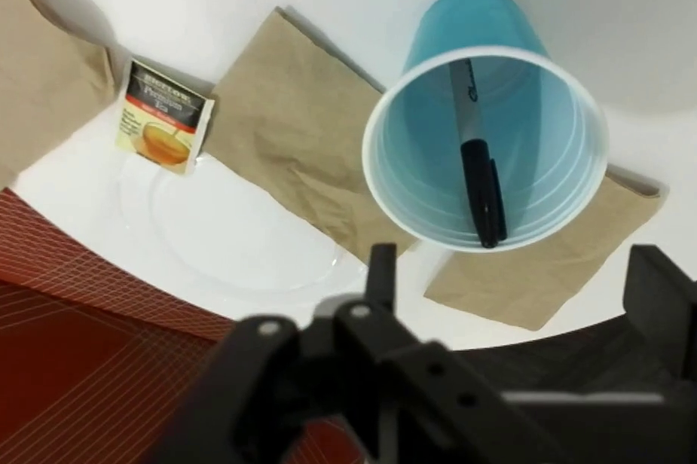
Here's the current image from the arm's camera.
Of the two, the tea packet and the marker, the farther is the tea packet.
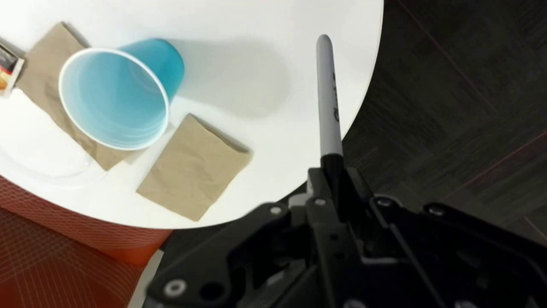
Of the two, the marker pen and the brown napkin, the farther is the brown napkin.
